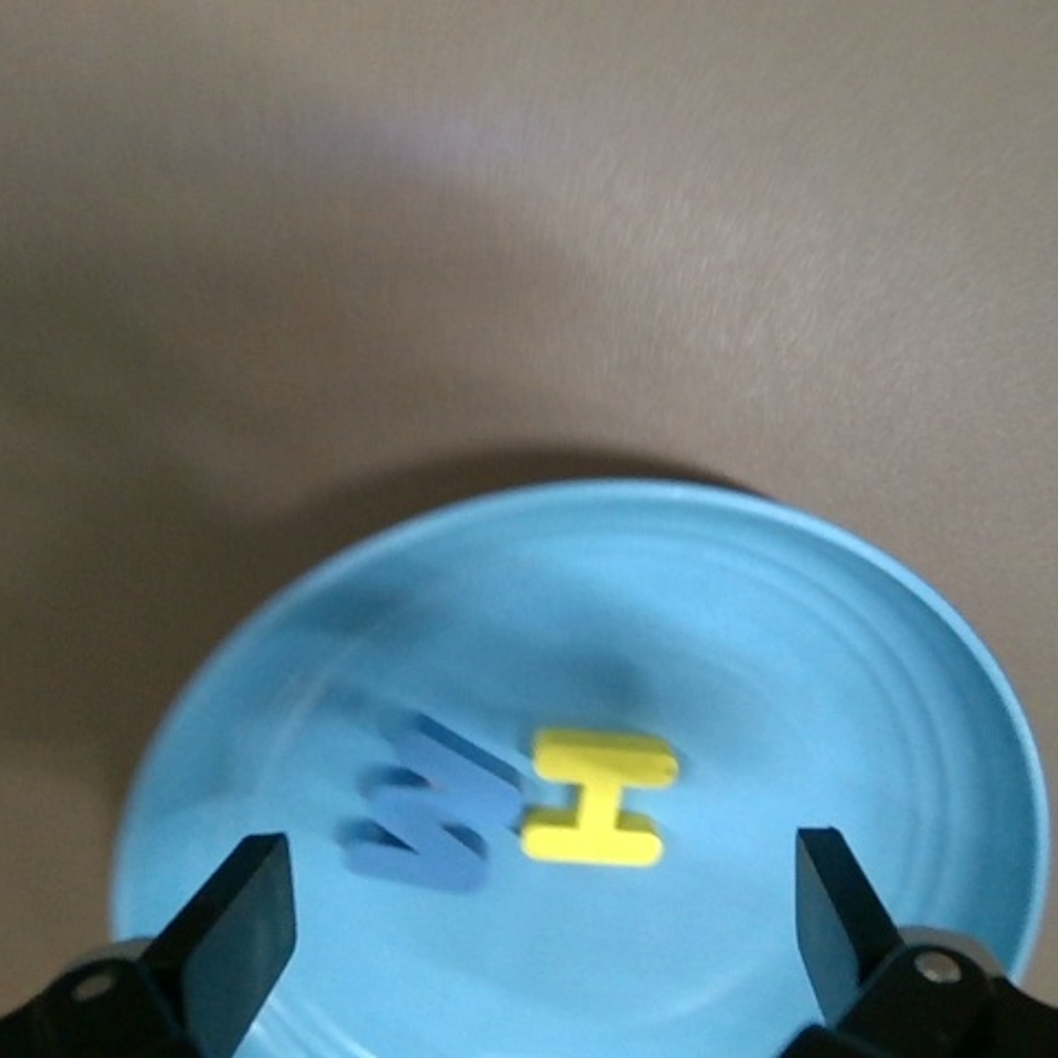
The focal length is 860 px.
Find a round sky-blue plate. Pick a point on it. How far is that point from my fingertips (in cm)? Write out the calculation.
Where the fingertips would meet: pixel (546, 843), depth ≈ 16.4 cm
Round sky-blue plate: pixel (865, 660), depth ≈ 18.6 cm
Ahead = object depth − fingertip depth = 18.6 − 16.4 = 2.2 cm
Right of the fingertips ≈ 6.8 cm
Down from the fingertips ≈ -3.2 cm
Total distance = √(ahead² + right² + down²) = √(2.2² + 6.8² + (-3.2)²) = 7.8 cm
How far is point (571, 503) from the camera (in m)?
0.152
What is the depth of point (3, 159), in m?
0.147
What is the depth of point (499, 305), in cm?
16.3
